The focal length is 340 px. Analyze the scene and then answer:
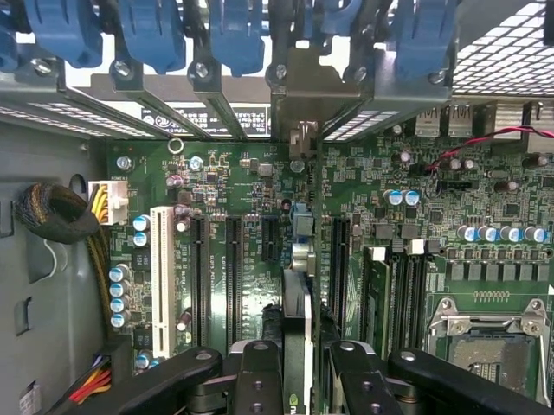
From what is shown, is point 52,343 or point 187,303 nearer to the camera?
point 52,343

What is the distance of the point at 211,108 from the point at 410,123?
0.403 feet

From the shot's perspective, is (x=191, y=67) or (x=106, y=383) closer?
(x=191, y=67)

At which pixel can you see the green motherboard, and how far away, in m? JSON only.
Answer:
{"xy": [259, 198], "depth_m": 0.199}

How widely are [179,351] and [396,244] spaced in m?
0.142

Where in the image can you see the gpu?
[296, 323]

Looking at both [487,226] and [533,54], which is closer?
[533,54]

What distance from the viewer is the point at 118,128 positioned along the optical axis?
15.3 cm

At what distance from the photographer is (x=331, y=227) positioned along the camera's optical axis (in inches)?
7.85

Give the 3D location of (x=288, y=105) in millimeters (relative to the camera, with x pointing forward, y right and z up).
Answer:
(99, 4, 31)

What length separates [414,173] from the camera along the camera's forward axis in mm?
193

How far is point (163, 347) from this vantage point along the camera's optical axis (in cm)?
19.2

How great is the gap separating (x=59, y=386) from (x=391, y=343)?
0.597ft

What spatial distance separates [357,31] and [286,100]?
24 millimetres

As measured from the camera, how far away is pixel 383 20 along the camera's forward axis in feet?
0.264

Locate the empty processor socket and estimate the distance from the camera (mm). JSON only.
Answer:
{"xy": [489, 347], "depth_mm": 208}

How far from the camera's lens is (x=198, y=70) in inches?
3.40

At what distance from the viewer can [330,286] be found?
0.664 ft

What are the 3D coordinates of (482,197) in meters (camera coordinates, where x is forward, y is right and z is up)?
(0.201, 0.123, 0.008)

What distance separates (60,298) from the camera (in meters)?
0.167
